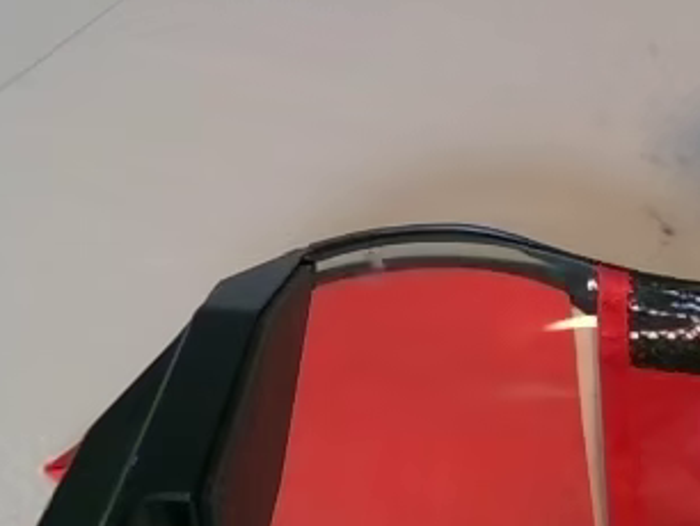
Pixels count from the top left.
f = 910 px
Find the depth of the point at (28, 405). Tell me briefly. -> The camera is separated from the point at (28, 405) by 14 in.
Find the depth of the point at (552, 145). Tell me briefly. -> The camera is separated from the point at (552, 145) by 16 in.
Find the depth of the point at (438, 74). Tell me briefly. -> The camera is separated from the point at (438, 74) by 18 in.
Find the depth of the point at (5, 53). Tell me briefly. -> The camera is separated from the point at (5, 53) by 21 in.
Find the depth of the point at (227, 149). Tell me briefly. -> The camera is separated from the point at (227, 149) by 17 in.
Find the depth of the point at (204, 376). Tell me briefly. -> The camera is separated from the point at (204, 376) by 4 in.
